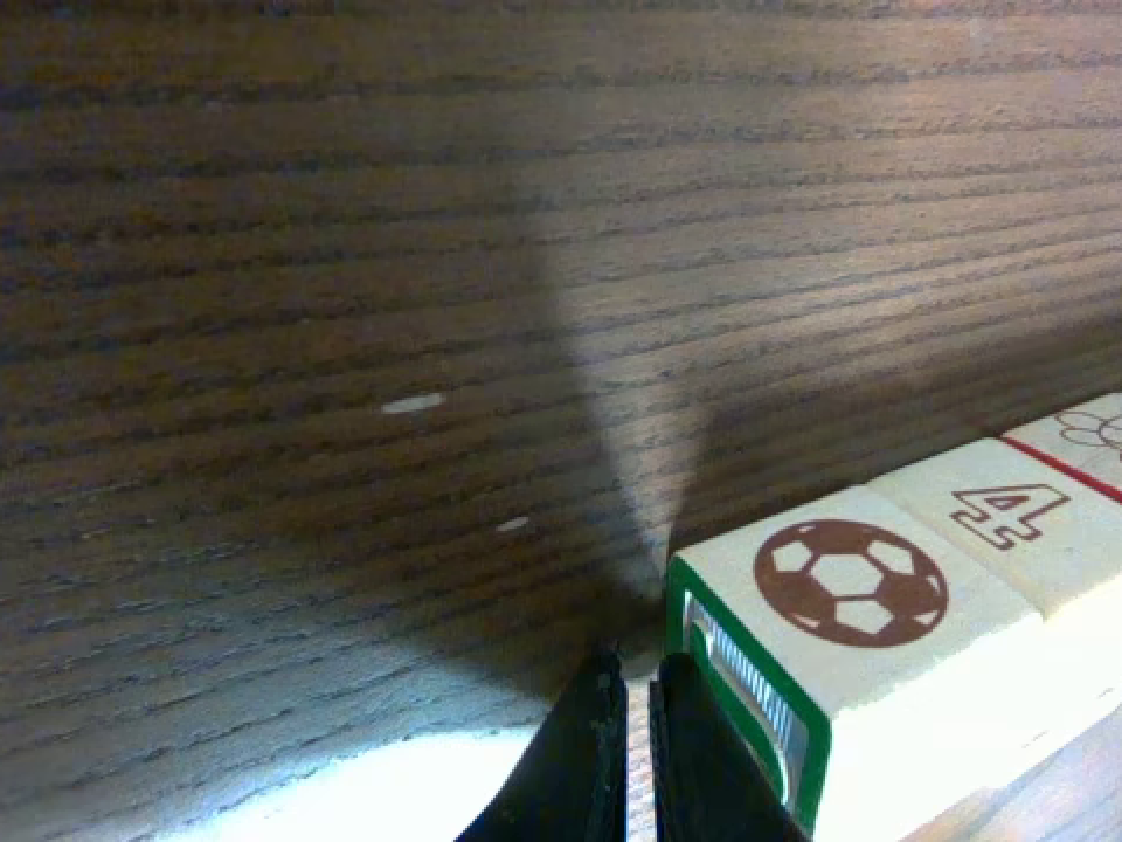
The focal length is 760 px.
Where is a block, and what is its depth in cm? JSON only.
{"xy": [863, 644], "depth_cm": 8.0}
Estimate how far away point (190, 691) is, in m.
0.069
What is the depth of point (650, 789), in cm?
11.2
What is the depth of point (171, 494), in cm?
6.1
